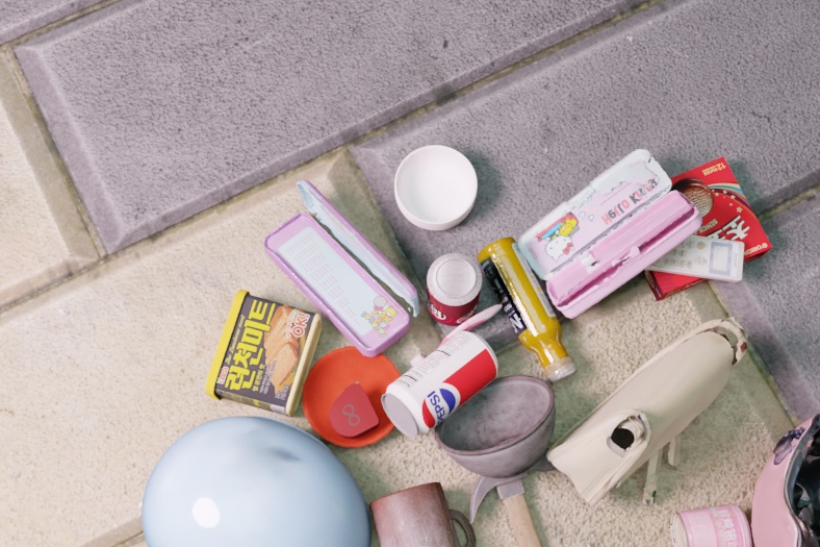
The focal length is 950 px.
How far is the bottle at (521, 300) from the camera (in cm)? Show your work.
Edges: (492, 241), (563, 378)
True span ~ 18.9 cm
Span in pixels = sqrt((563 - 492)**2 + (378 - 241)**2) = 154 px
Depth = focal length * true span / span in pixels = 950 * 18.9 / 154 = 116.6 cm
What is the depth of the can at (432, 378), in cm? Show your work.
Edges: (390, 421), (487, 343)
True span ~ 14.6 cm
Span in pixels = sqrt((487 - 390)**2 + (421 - 343)**2) = 124 px
Depth = focal length * true span / span in pixels = 950 * 14.6 / 124 = 111.9 cm
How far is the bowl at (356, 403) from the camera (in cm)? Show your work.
Edges: (350, 346), (350, 448)
True span ~ 12.3 cm
Span in pixels = 448 - 346 = 102 px
Depth = focal length * true span / span in pixels = 950 * 12.3 / 102 = 114.6 cm
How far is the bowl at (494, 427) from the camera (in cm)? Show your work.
Edges: (433, 430), (554, 430)
True span ~ 13.9 cm
Span in pixels = 554 - 433 = 121 px
Depth = focal length * true span / span in pixels = 950 * 13.9 / 121 = 109.1 cm
